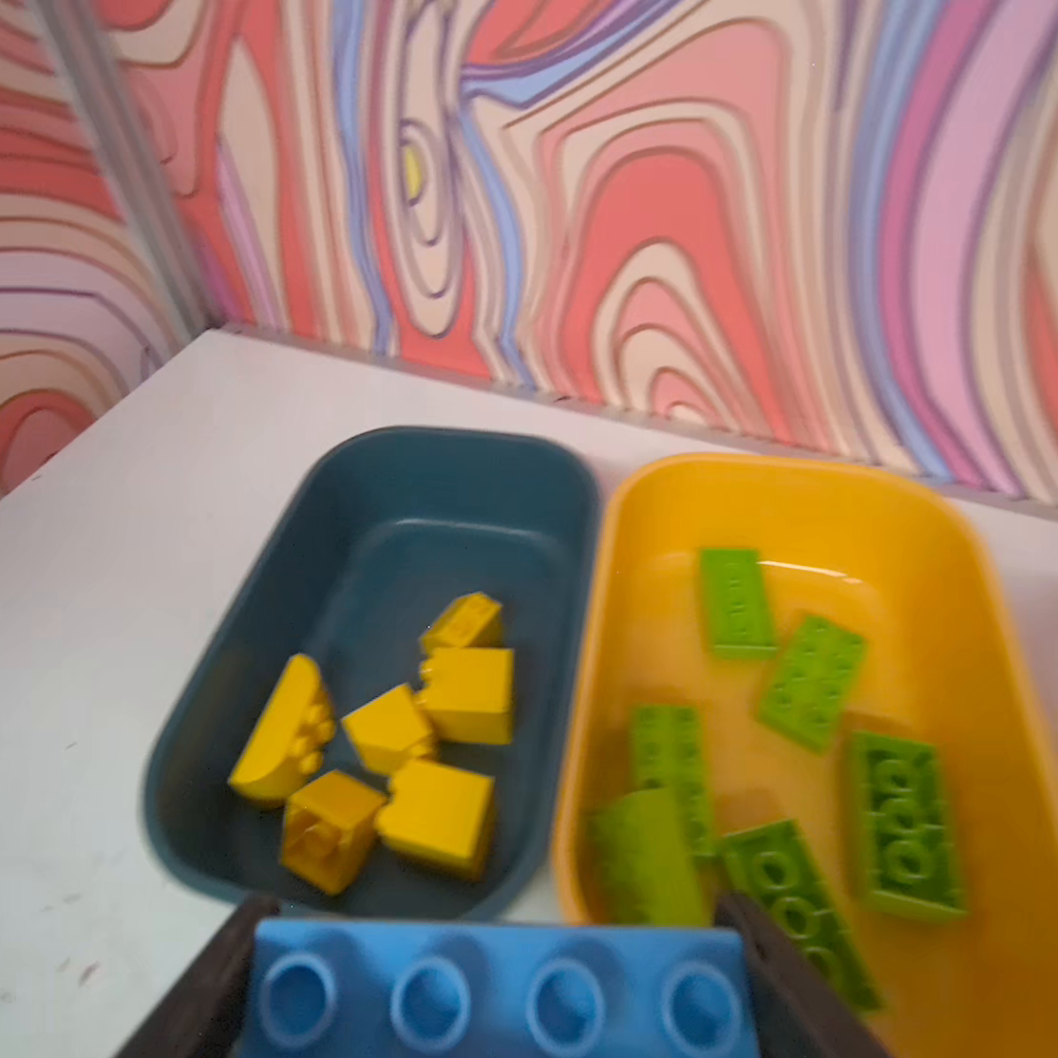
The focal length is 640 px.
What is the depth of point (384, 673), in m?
0.346
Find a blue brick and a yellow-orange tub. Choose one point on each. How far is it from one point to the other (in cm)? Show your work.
Blue brick: pixel (419, 1030), depth ≈ 6.9 cm
Yellow-orange tub: pixel (995, 1023), depth ≈ 20.7 cm
Gap in the image plane ≈ 19.6 cm
Depth gap = 20.7 - 6.9 = 13.8 cm
Straight-line distance = sqrt(gap in the image plane^2 + depth gap^2) = sqrt(19.6^2 + 13.8^2) = 24.0 cm
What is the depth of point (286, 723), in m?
0.299
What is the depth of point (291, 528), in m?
0.339
